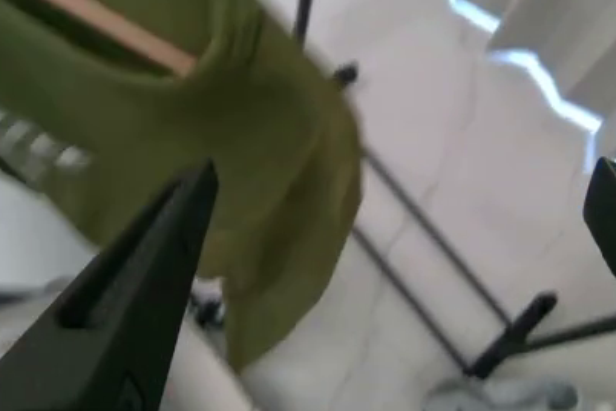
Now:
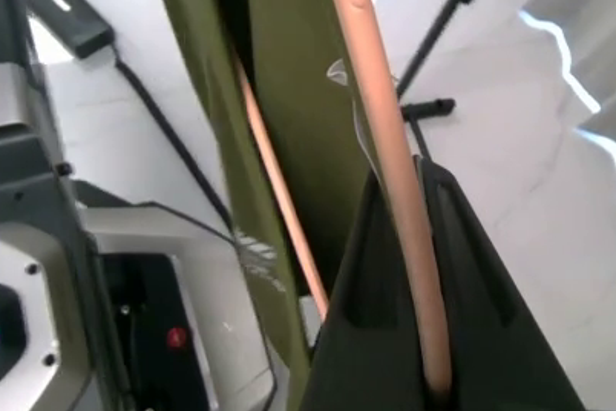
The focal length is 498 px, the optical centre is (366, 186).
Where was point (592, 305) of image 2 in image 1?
[559, 217]
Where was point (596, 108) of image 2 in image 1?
[495, 24]
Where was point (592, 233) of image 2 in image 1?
[535, 148]
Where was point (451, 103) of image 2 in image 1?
[353, 66]
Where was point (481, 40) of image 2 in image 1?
out of view
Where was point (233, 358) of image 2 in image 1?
out of view
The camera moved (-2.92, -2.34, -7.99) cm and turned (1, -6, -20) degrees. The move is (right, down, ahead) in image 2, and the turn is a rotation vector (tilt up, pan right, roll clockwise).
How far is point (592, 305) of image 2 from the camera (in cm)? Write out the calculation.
Match in image 1: (559, 217)
Lens distortion: small
With the camera's turn undone = (559, 217) rotated by (-1, 6, 20) degrees = (596, 304)
Shift in x = 596 - 592 = 4 px, too small to triangulate
Depth ≈ 124.5 cm
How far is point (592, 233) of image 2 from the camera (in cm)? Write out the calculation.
Match in image 1: (535, 148)
Lens distortion: small
With the camera's turn undone = (535, 148) rotated by (-1, 6, 20) degrees = (596, 227)
Shift in y = 227 - 233 = -6 px, too small to triangulate
Depth ≈ 132.0 cm
